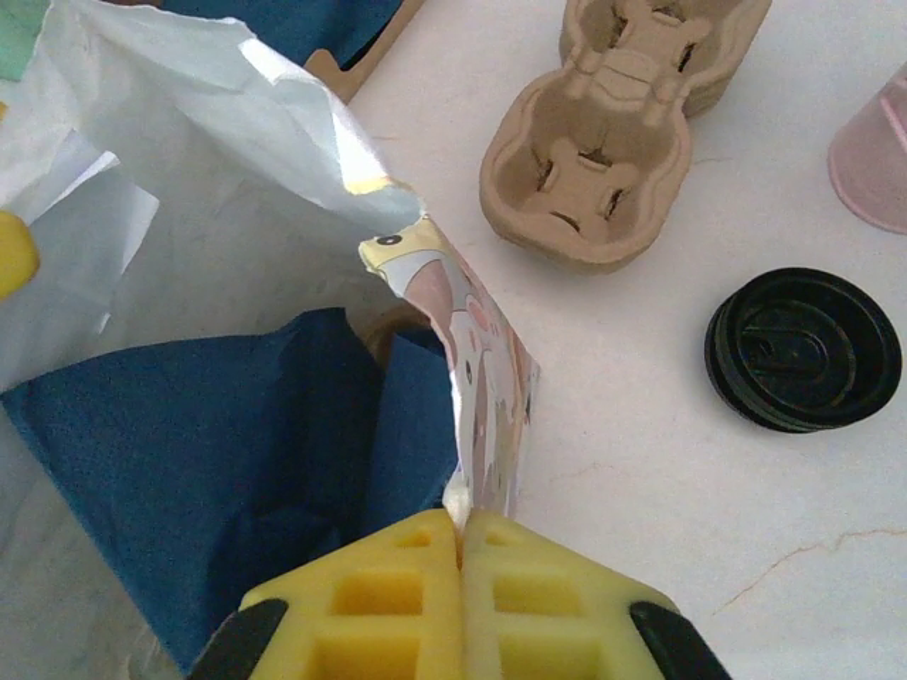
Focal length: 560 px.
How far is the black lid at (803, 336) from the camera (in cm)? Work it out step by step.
Real span: about 9.0 cm
Opposite edges: (803, 269), (803, 431)
Span in the image = 431 - 269 = 162 px
Distance = focal length * real span / span in the image = 560 * 9.0 / 162 = 31.1 cm
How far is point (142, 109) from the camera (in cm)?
14.5
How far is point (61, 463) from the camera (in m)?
0.16
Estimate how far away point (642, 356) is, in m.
0.35
